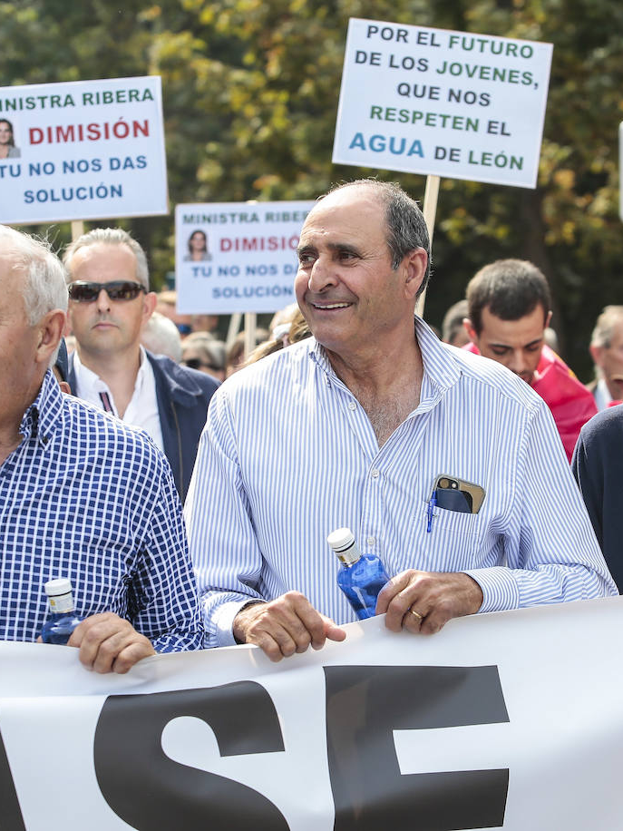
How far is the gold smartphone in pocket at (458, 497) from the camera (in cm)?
357.8
